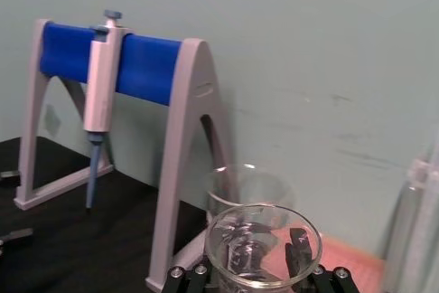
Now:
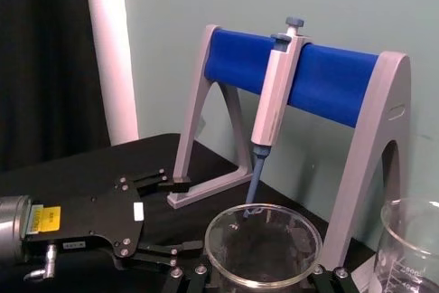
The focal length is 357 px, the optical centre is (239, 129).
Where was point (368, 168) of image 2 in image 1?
[184, 140]
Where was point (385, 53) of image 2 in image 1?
[186, 40]
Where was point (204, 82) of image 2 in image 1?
[41, 77]
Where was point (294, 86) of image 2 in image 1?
[120, 74]
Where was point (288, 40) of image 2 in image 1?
[106, 31]
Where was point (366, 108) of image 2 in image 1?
[175, 88]
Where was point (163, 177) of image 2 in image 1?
out of view
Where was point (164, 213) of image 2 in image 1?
[12, 216]
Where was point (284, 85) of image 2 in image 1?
[108, 73]
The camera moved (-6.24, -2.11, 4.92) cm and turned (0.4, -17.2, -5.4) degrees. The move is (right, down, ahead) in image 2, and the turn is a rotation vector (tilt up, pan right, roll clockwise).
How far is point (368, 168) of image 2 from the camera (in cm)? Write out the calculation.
Same point in image 1: (184, 140)
Lens distortion: small
Corrected for the turn = (184, 140) rotated by (-0.4, 17.2, 5.4) degrees = (291, 142)
Shift in x = 291 - 368 = -77 px
Pixels from centre = 291 - 239 = 52 px
Depth = (focal length * move right - pixels from centre * move ahead) / shift = (357 * (-6.24) - 52 * 4.92) / (-77) = (-2227.68 - 255.84) / (-77) = -2483.52 / (-77) = 32.3 cm
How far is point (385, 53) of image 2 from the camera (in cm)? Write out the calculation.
Same point in image 1: (186, 40)
Lens distortion: small
Corrected for the turn = (186, 40) rotated by (-0.4, 17.2, 5.4) degrees = (302, 43)
Shift in x = 302 - 385 = -83 px
Pixels from centre = 302 - 239 = 63 px
Depth = (focal length * move right - pixels from centre * move ahead) / shift = (357 * (-6.24) - 63 * 4.92) / (-83) = (-2227.68 - 309.96) / (-83) = -2537.64 / (-83) = 30.6 cm
